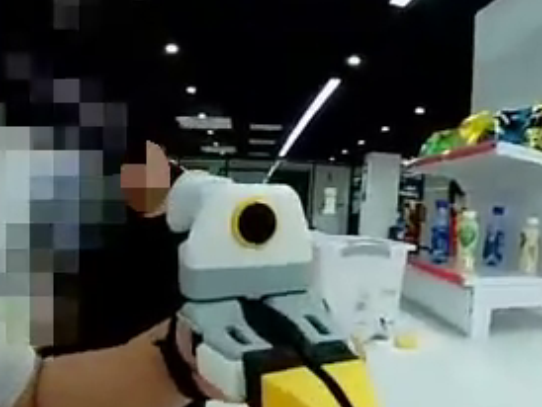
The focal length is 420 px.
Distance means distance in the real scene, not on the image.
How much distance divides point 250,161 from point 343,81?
1.880 meters

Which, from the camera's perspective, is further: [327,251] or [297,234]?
[327,251]

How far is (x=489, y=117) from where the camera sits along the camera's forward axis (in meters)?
1.127

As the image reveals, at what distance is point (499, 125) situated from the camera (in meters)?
1.054

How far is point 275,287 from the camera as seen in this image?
24.0 centimetres

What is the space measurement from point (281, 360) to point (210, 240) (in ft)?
0.279

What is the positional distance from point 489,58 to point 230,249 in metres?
1.715

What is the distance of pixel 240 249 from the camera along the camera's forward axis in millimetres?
231

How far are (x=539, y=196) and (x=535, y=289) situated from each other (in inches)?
12.57

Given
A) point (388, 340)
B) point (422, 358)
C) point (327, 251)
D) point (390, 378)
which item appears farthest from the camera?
point (327, 251)

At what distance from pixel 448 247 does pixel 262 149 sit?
490.4 centimetres

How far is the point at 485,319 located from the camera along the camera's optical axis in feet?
3.107

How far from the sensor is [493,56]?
4.906 ft

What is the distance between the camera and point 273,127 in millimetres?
6166

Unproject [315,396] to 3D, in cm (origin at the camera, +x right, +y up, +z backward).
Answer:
(1.4, -7.1, -14.3)

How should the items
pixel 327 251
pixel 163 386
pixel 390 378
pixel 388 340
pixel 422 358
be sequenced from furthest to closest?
pixel 327 251 → pixel 388 340 → pixel 422 358 → pixel 390 378 → pixel 163 386

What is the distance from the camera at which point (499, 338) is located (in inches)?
37.31

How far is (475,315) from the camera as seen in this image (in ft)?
3.101

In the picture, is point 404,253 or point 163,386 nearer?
point 163,386

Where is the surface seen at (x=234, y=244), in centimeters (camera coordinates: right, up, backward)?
(-2.0, -2.2, -23.0)

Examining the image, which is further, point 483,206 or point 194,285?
point 483,206

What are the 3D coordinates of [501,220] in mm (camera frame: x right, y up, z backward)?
(771, -38, -1260)

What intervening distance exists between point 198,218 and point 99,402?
21.1 cm
